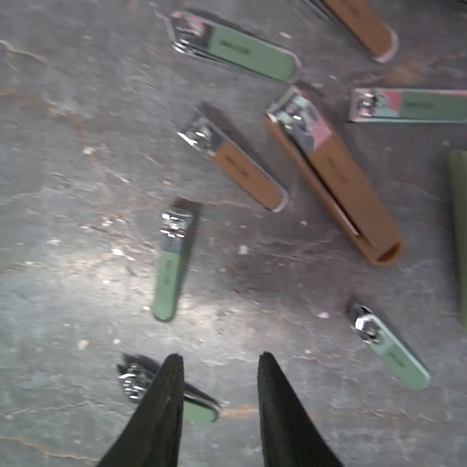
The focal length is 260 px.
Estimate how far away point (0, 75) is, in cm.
12.4
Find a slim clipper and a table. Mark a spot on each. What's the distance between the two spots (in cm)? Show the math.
Slim clipper: at (174, 263), depth ~ 13.5 cm
Table: at (16, 283), depth ~ 14.0 cm
Offset in the image plane ~ 8.6 cm
Depth offset = 14.0 - 13.5 = 0.5 cm
Total distance = sqrt(offset in the image plane**2 + depth offset**2) = sqrt(8.6**2 + 0.5**2) = 8.6 cm
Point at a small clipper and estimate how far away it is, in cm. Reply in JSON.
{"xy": [201, 413], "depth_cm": 14.9}
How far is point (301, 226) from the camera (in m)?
0.131
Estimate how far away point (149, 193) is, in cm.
13.1
